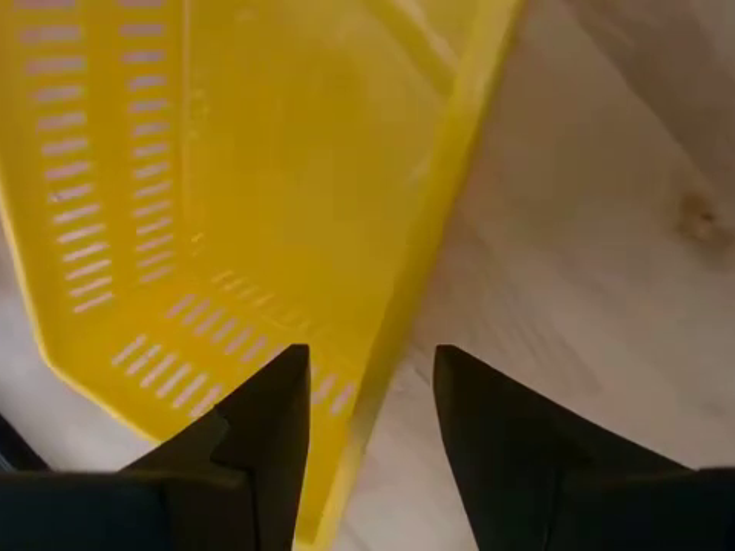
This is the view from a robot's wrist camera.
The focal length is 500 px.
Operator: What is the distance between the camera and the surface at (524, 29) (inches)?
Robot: That's 4 in.
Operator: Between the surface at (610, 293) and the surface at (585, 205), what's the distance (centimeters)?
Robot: It's about 2 cm.
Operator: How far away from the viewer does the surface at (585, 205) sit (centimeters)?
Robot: Estimated at 12 cm.
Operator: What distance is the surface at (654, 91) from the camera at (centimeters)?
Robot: Close to 10 cm.
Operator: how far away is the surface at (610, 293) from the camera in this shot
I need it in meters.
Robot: 0.12 m.
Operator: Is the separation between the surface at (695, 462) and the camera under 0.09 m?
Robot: no
